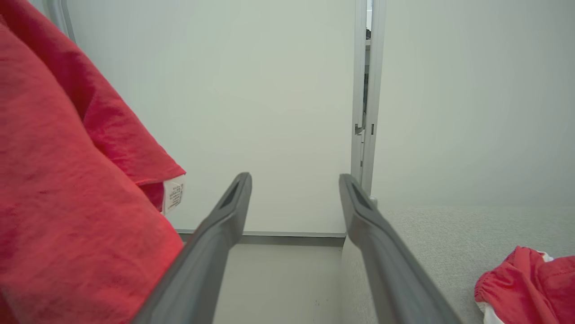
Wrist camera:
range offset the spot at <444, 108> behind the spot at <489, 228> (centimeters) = 28.8
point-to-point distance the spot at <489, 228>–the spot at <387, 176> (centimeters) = 38.3
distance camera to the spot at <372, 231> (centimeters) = 7.5
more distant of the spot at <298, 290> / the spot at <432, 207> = spot at <298, 290>
